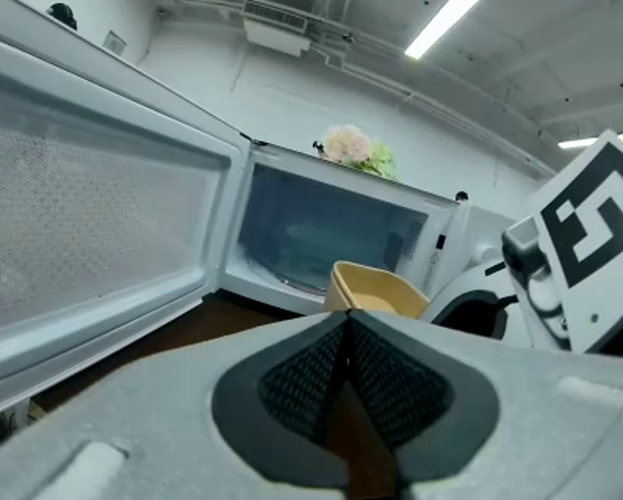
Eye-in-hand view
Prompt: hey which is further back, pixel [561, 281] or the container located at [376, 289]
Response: the container located at [376, 289]

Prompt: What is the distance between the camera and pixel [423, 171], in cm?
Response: 352 centimeters

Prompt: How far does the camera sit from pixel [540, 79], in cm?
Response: 197 centimeters

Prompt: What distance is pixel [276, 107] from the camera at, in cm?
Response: 324 centimeters

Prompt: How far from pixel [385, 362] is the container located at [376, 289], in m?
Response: 0.26 meters

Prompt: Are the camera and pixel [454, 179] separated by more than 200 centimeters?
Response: yes

